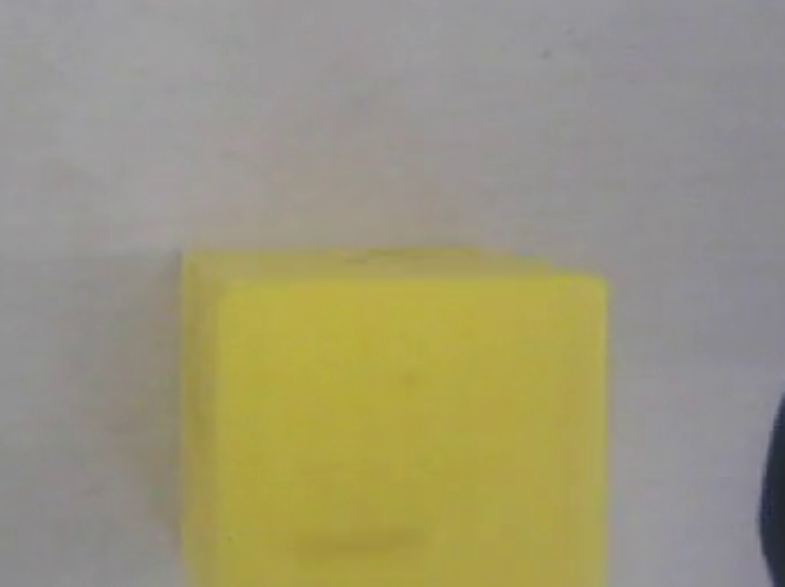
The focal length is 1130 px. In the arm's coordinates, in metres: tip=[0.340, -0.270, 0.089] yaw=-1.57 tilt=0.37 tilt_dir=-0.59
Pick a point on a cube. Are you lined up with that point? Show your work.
Cube: pixel (394, 406)
Where the gripper would land: (277, 459)
Error right in the picture ≈ 0.017 m
Error up in the picture ≈ 0.007 m
Picture right, in the arm's axes = (cos(yaw), sin(yaw)) = (cos(-1.57), sin(-1.57)) = (0.001, -1.000)
Picture up, in the arm's axes = (-sin(yaw), cos(yaw)) = (1.000, 0.001)
Move = error right * picture right + error up * picture up = 0.017 * (0.001, -1.000) + 0.007 * (1.000, 0.001) = (0.007, -0.017) m
Goal = tip + move = (0.340, -0.270) + (0.007, -0.017) = (0.347, -0.287) m
Length of the move = sqrt(0.007^2 + (-0.017)^2) = 0.018 m
Lined up (within 0.02 m)? 0.018 < 0.02, so yes
